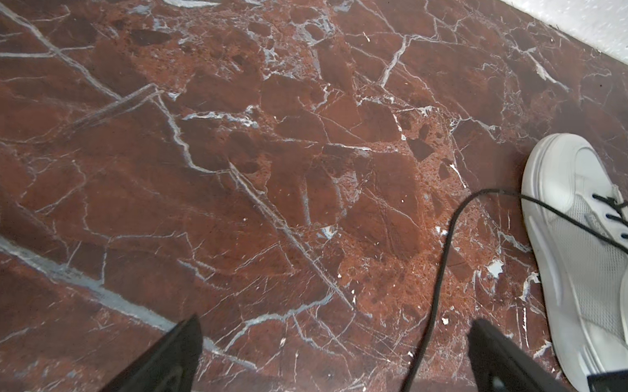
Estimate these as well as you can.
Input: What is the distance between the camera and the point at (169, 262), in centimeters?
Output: Maybe 19.4 cm.
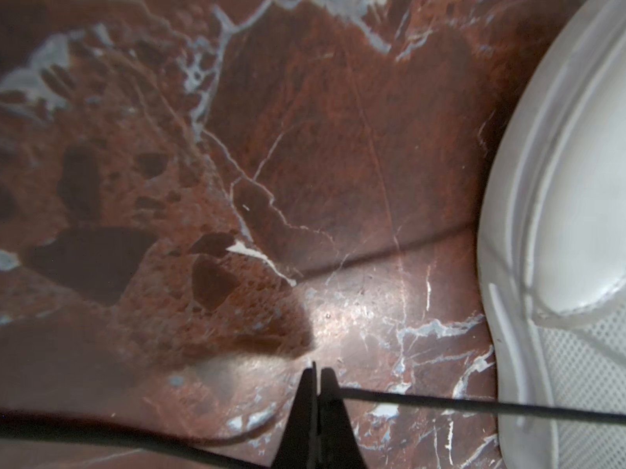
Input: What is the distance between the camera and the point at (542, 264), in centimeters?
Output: Maybe 8.7 cm.
